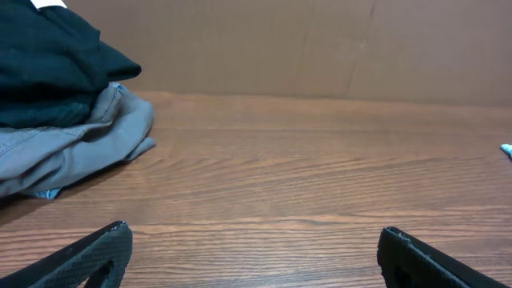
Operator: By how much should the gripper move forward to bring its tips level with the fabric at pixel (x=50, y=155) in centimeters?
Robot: 17.1 centimeters or so.
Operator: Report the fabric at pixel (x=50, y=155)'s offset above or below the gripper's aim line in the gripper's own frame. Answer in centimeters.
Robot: The gripper should go 6.0 centimeters down.
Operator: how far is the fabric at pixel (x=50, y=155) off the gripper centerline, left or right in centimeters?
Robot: My estimate is 22.1 centimeters to the left.
